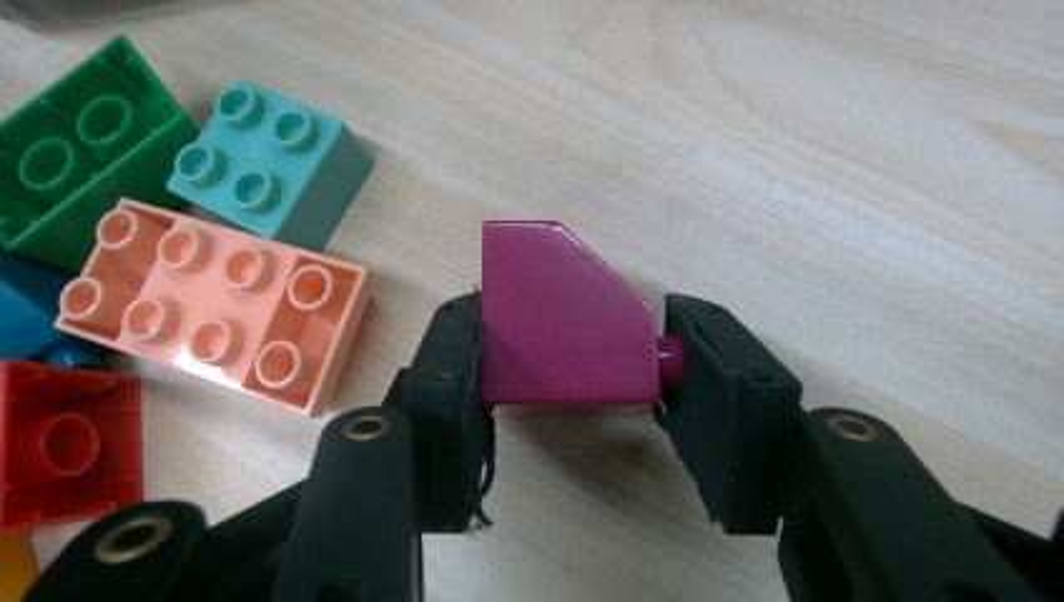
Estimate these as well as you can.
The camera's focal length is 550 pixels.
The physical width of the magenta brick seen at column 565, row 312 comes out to 2.8 centimetres.
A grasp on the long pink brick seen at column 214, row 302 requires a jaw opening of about 3.1 centimetres.
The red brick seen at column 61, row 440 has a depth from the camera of 11.3 centimetres.
